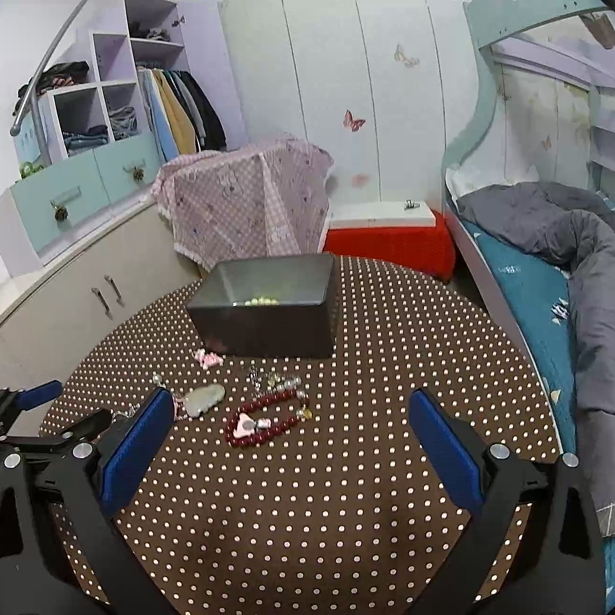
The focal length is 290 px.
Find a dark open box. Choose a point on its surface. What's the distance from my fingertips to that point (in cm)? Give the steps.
Where the fingertips would meet: pixel (292, 389), depth ≈ 12.9 cm
Dark open box: pixel (267, 308), depth ≈ 26.0 cm
Ahead = object depth − fingertip depth = 26.0 − 12.9 = 13.1 cm
Right of the fingertips ≈ -2.0 cm
Down from the fingertips ≈ -3.7 cm
Distance = √(ahead² + right² + down²) = √(13.1² + (-2.0)² + (-3.7)²) = 13.8 cm
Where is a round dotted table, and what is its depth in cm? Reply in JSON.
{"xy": [315, 497], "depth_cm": 17.6}
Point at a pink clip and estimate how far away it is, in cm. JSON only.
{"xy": [206, 359], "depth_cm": 30.7}
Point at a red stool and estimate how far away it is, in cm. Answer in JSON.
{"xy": [390, 241], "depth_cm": 135.9}
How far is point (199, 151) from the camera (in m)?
1.241
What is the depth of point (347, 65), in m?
1.127
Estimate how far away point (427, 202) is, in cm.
149.8
